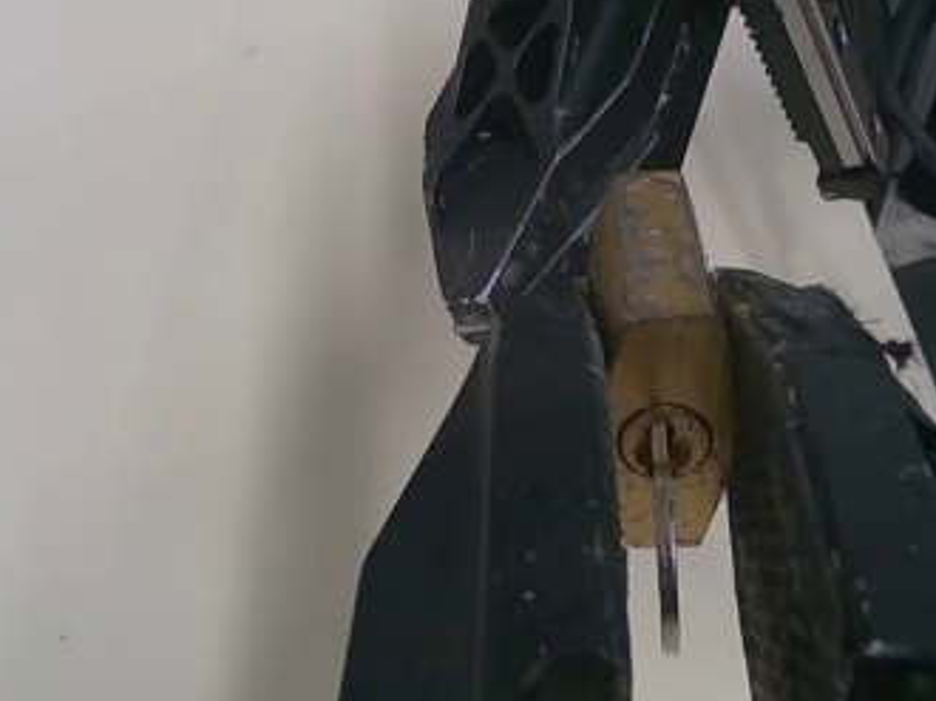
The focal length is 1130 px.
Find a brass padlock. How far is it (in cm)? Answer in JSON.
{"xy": [665, 361], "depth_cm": 9.1}
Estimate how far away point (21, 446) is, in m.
0.239
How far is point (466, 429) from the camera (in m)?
0.075
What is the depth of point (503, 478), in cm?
6.8
